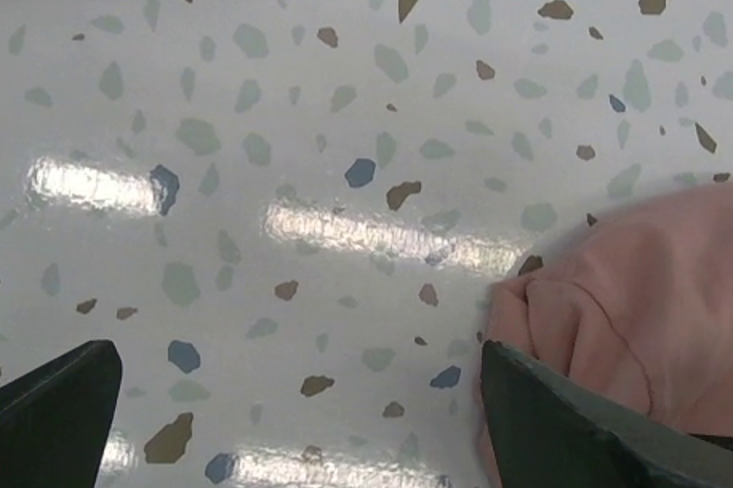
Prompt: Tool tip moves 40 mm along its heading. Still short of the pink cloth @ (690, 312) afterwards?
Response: Yes.

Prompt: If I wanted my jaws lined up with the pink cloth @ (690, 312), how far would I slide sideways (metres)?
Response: 0.159 m right.

